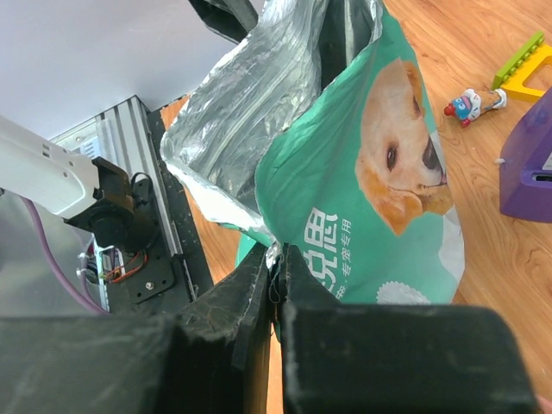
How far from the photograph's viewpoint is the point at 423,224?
0.215 m

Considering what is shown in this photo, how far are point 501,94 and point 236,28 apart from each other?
42.7 cm

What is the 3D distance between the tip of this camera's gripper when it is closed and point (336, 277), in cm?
3.3

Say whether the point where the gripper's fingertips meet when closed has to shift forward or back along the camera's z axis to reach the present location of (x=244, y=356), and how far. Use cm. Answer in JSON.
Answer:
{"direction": "back", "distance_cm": 8.9}

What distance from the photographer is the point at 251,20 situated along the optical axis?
0.163 meters

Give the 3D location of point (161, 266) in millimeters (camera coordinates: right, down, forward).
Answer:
(-161, 85, 533)

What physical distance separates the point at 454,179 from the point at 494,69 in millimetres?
197

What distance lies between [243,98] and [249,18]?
0.150 feet

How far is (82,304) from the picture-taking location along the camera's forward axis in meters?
0.546

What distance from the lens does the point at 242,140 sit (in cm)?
14.6

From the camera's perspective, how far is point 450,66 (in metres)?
0.550

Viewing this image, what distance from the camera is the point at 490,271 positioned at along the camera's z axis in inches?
16.26

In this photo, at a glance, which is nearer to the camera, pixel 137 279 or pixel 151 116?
pixel 137 279

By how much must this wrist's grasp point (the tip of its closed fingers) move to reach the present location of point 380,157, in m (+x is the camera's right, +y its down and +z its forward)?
(0.051, -0.042, 0.032)

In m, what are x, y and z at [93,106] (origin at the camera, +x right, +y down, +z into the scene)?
(-0.347, -0.192, 0.718)

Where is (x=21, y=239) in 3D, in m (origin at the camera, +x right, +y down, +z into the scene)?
(-0.436, 0.055, 0.651)

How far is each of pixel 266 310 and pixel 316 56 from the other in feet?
0.341

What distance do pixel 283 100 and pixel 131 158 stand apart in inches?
22.64

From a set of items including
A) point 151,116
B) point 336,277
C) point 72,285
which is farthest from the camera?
point 151,116

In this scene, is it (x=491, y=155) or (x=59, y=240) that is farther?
(x=59, y=240)

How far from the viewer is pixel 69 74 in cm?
65.3

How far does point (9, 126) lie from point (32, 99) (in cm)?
35.8

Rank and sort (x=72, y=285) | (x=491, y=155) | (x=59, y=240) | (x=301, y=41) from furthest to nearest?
1. (x=59, y=240)
2. (x=72, y=285)
3. (x=491, y=155)
4. (x=301, y=41)

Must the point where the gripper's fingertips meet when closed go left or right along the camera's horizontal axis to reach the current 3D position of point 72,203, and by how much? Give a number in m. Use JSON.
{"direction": "left", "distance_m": 0.230}

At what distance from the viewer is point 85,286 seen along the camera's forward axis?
56.6 centimetres

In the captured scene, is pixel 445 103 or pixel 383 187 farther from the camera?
pixel 445 103

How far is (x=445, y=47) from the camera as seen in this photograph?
1.862ft
